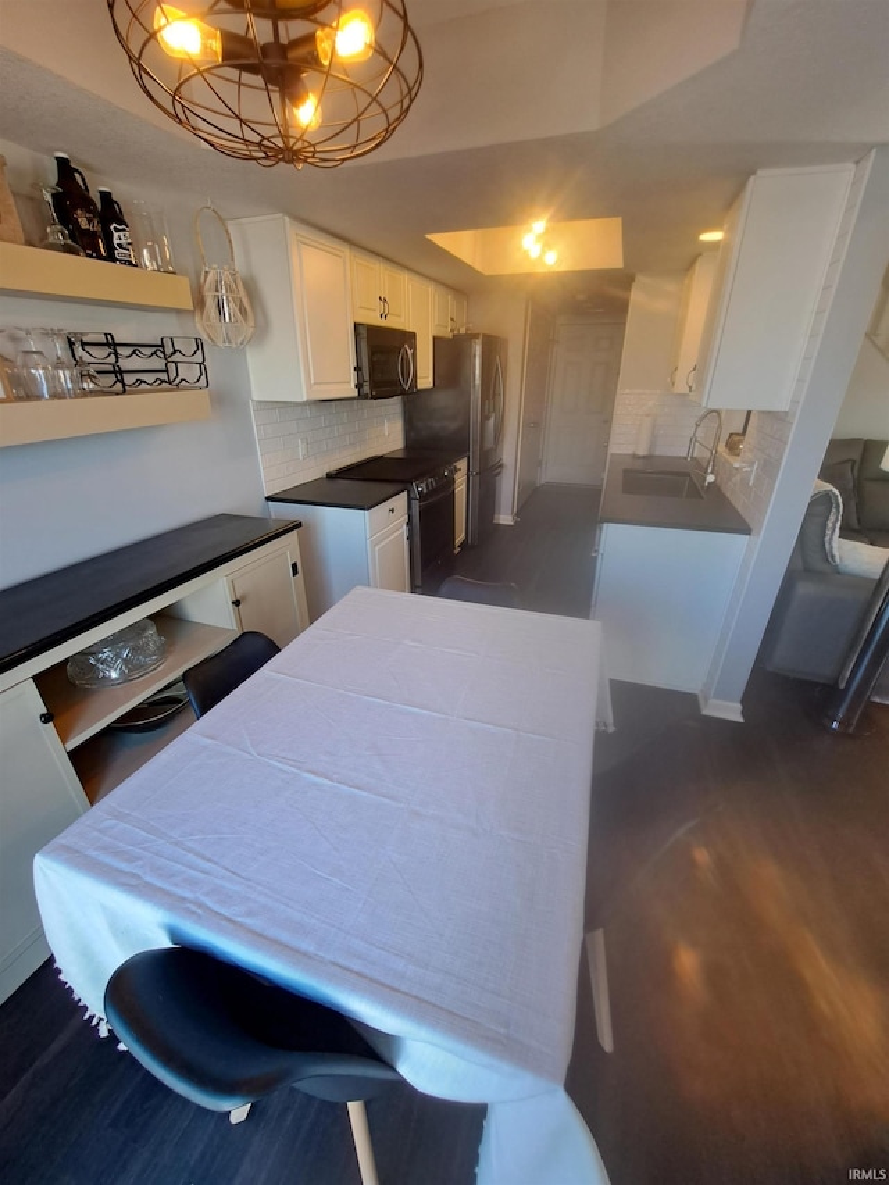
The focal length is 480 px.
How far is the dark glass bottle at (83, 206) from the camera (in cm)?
151.1
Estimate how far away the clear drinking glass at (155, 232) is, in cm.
172.7
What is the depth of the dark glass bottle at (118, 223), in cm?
161.7
